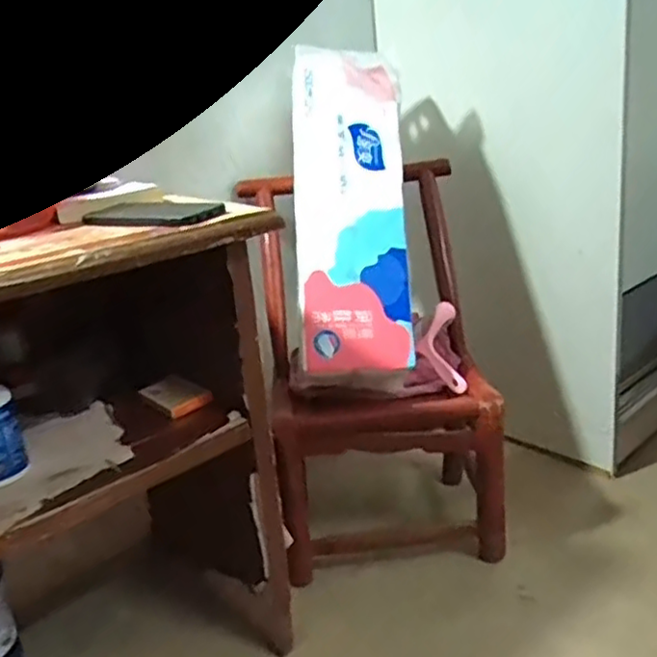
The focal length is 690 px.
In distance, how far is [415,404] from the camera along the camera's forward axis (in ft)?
3.678

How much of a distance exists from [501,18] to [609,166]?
13.31 inches

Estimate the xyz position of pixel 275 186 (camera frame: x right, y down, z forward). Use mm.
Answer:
(-97, -258, 1257)

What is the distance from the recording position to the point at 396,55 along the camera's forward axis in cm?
143.4

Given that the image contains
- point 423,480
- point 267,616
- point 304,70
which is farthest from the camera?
point 423,480

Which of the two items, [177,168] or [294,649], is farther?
[177,168]

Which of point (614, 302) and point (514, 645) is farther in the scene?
point (614, 302)

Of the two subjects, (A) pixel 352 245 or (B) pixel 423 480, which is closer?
(A) pixel 352 245

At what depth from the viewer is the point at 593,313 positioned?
4.080 ft

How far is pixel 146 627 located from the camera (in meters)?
1.142

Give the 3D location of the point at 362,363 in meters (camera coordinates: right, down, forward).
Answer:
(0.052, 0.054, 1.054)

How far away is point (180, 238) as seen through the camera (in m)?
0.729

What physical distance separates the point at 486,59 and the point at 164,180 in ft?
2.079

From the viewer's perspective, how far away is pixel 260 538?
968mm

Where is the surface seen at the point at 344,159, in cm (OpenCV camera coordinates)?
(2.6, -27.6, 112.9)

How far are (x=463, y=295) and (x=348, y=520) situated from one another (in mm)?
531

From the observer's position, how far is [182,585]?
3.875ft

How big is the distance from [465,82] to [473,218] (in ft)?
0.857

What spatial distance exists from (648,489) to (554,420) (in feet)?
0.787

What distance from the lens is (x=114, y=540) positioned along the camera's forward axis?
119.3 cm

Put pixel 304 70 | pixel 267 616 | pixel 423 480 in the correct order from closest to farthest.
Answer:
pixel 267 616 → pixel 304 70 → pixel 423 480

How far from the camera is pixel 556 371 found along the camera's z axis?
1364 mm

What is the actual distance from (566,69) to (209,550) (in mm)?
950
